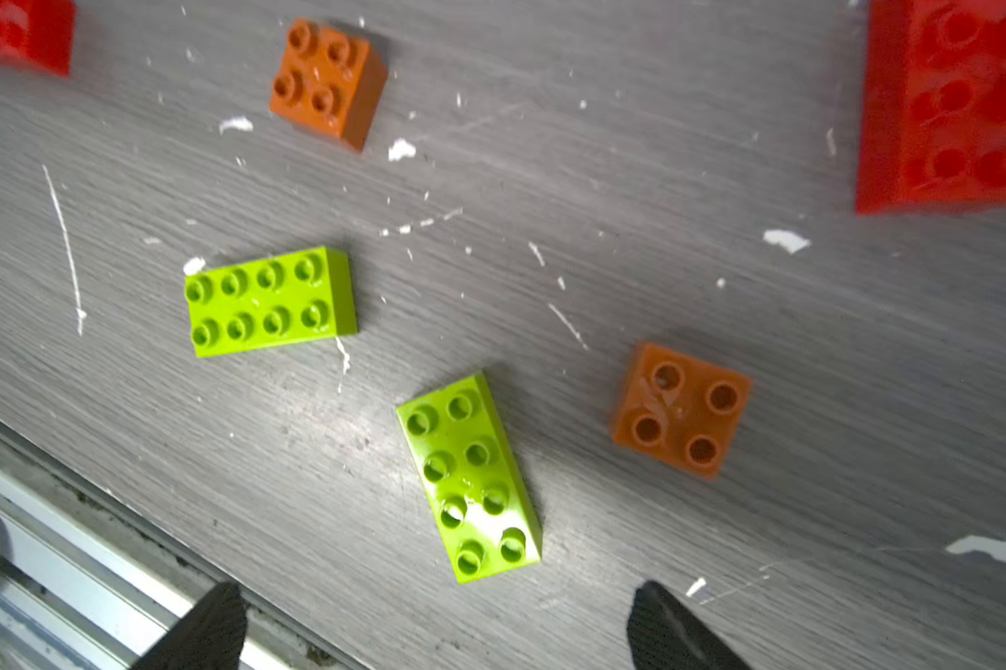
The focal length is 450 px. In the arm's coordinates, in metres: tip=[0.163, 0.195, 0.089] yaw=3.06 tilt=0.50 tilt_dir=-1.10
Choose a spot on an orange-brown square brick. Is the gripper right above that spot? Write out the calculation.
Orange-brown square brick: pixel (681, 407)
Where the gripper would land: (495, 499)
Offset right in the image ≈ 0.056 m
Offset up in the image ≈ 0.032 m
Image right, in the arm's axes = (cos(yaw), sin(yaw)) = (cos(3.06), sin(3.06)) = (-0.997, 0.082)
Image up, in the arm's axes = (-sin(yaw), cos(yaw)) = (-0.082, -0.997)
Move = offset right * image right + offset up * image up = 0.056 * (-0.997, 0.082) + 0.032 * (-0.082, -0.997) = (-0.058, -0.027) m
Goal = tip + move = (0.163, 0.195) + (-0.058, -0.027) = (0.105, 0.168) m
Distance to move = sqrt((-0.058)^2 + (-0.027)^2) = 0.064 m
Lined up (within 0.02 m)? 0.064 >= 0.02, so no
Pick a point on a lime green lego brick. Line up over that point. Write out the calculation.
Lime green lego brick: pixel (466, 463)
Where the gripper would land: (495, 499)
Offset right in the image ≈ -0.010 m
Offset up in the image ≈ 0.010 m
Image right, in the arm's axes = (cos(yaw), sin(yaw)) = (cos(3.06), sin(3.06)) = (-0.997, 0.082)
Image up, in the arm's axes = (-sin(yaw), cos(yaw)) = (-0.082, -0.997)
Move = offset right * image right + offset up * image up = -0.010 * (-0.997, 0.082) + 0.010 * (-0.082, -0.997) = (0.009, -0.011) m
Goal = tip + move = (0.163, 0.195) + (0.009, -0.011) = (0.172, 0.184) m
Distance to move = sqrt(0.009^2 + (-0.011)^2) = 0.014 m
Already lined up (within 0.02 m)? 0.014 < 0.02, so yes
